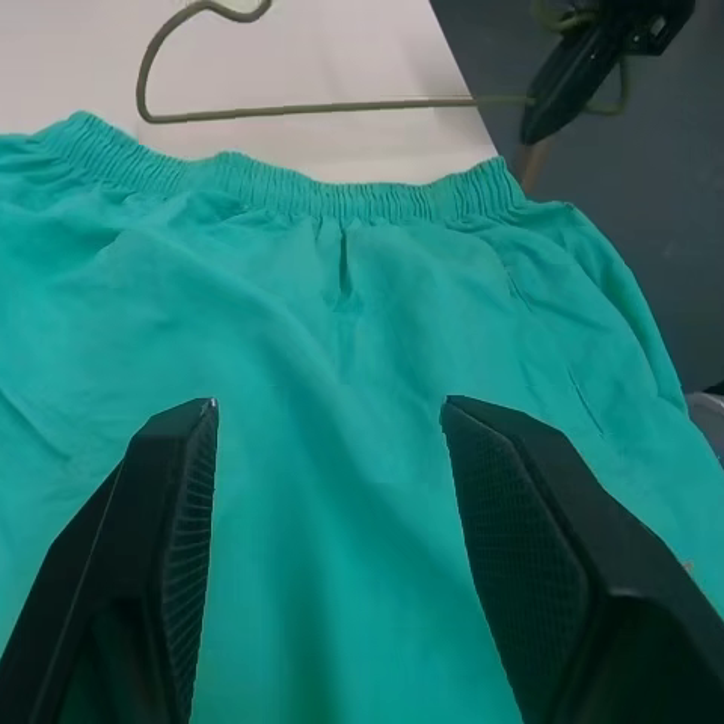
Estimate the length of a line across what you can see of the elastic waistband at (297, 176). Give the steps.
True span: about 22.6 cm
Endpoints: (49, 149), (524, 201)
Span in pixels = sqrt((524 - 49)^2 + (201 - 149)^2) = 478 px
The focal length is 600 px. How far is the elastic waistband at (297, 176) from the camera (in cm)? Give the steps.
Distance from the camera = focal length * true span / span in pixels = 600 * 22.6 / 478 = 28.4 cm
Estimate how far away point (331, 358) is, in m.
0.209
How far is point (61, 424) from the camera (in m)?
0.198
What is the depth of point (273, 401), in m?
0.196
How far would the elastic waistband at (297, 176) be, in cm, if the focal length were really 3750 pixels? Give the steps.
Distance from the camera = focal length * true span / span in pixels = 3750 * 22.6 / 478 = 177.3 cm
